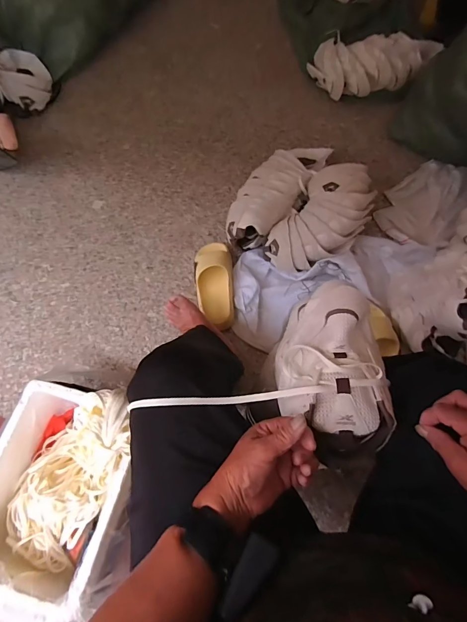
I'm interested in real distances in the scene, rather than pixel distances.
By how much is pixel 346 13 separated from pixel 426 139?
0.773 m

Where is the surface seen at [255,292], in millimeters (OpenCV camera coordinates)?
(56, -47, 928)

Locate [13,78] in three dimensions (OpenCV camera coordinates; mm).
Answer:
(-721, -763, 1172)

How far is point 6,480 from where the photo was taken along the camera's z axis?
699mm

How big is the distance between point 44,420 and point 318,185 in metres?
0.884

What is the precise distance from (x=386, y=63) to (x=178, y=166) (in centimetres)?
74.8

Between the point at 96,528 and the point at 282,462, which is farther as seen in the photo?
the point at 96,528

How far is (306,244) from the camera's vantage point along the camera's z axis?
0.913 metres

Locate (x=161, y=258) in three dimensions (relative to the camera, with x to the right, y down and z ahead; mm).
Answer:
(-205, -149, 1018)

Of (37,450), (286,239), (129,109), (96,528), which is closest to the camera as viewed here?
(96,528)

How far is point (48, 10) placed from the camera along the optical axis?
122.9cm

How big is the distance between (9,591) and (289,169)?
3.481 feet

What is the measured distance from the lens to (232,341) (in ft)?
2.938

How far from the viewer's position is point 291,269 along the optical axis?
0.954 meters

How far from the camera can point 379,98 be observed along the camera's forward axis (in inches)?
49.06

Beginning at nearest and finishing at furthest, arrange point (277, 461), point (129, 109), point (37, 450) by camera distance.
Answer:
point (277, 461), point (37, 450), point (129, 109)

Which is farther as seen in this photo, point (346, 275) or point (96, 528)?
point (346, 275)

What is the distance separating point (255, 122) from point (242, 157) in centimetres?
18.8

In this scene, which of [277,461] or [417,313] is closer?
[277,461]

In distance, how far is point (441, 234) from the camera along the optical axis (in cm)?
100.2

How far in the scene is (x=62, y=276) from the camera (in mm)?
999

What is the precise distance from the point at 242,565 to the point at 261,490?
67mm

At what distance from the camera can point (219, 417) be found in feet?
1.439
